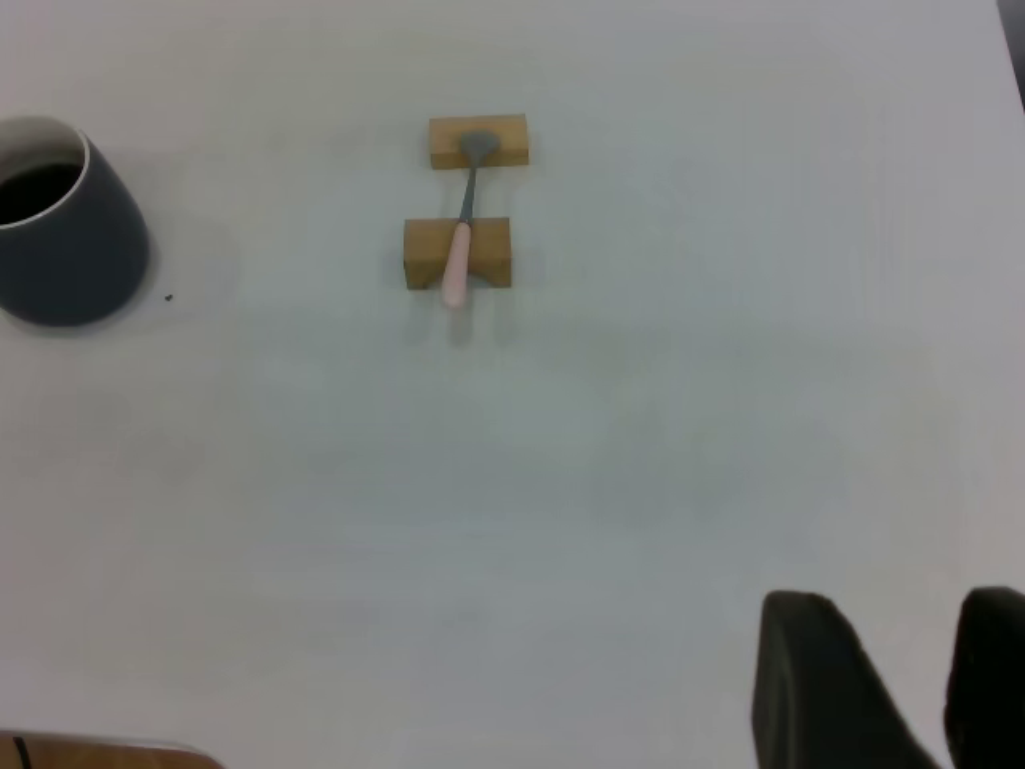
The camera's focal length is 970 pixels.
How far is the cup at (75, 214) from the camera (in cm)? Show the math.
Real size: about 10.6 cm
Endpoints: (75, 128), (75, 326)
Apparent size = 326 - 128 = 198 px
Depth = focal length * real size / apparent size = 970 * 10.6 / 198 = 51.9 cm
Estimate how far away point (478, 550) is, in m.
0.483
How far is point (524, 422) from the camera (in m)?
0.516
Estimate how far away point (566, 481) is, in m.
0.500
